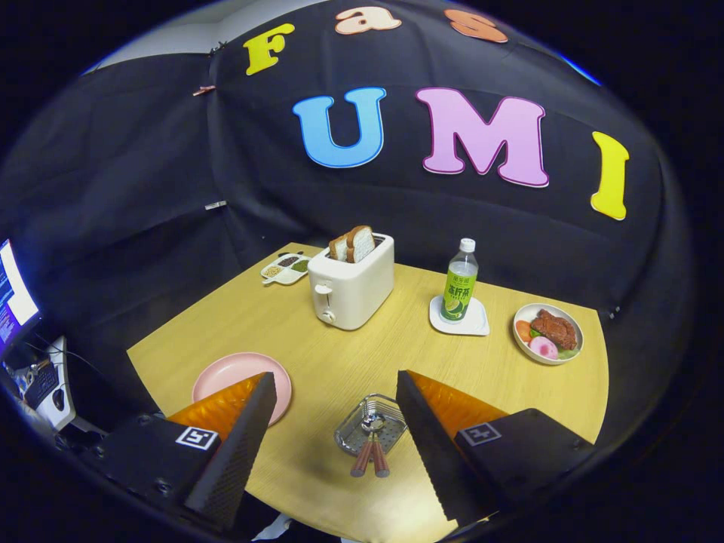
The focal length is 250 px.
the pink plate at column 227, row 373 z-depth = 401 mm
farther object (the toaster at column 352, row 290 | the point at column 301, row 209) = the point at column 301, row 209
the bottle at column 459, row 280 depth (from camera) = 469 mm
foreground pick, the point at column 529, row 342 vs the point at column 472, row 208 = the point at column 529, row 342
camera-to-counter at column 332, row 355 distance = 467 mm
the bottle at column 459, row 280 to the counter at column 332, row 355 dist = 307 mm
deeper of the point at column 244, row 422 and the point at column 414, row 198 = the point at column 414, row 198
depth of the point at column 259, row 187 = 911 mm
